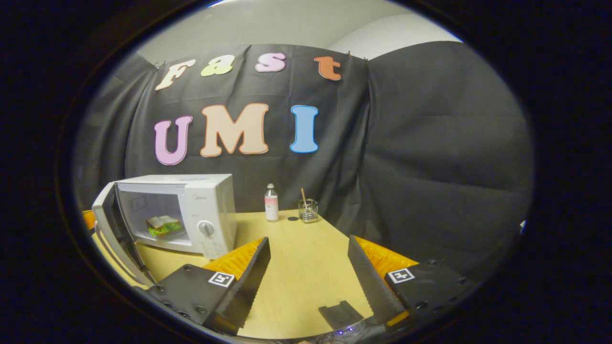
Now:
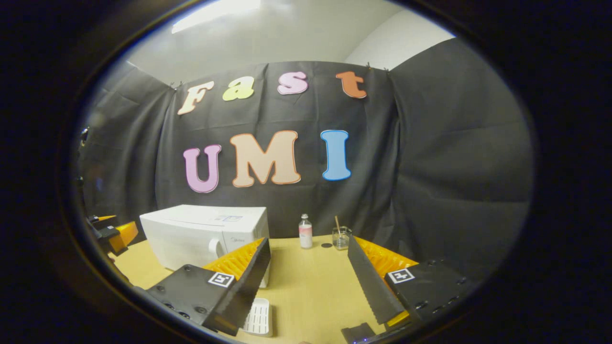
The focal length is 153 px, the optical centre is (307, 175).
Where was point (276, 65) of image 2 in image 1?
[258, 46]
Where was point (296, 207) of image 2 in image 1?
[262, 179]
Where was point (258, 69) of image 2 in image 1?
[240, 50]
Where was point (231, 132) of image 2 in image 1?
[204, 104]
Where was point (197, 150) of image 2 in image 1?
[168, 122]
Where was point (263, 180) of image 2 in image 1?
[230, 150]
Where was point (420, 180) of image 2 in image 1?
[386, 159]
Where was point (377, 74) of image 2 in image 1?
[355, 61]
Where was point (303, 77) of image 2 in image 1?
[282, 58]
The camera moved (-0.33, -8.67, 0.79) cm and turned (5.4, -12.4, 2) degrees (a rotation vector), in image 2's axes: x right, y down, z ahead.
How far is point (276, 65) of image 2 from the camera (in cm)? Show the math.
In image 1: (258, 46)
Lens distortion: too large to triangulate
Estimated depth ≈ 81.7 cm
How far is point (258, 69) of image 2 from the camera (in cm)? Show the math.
In image 1: (240, 50)
Lens distortion: too large to triangulate
Estimated depth ≈ 79.9 cm
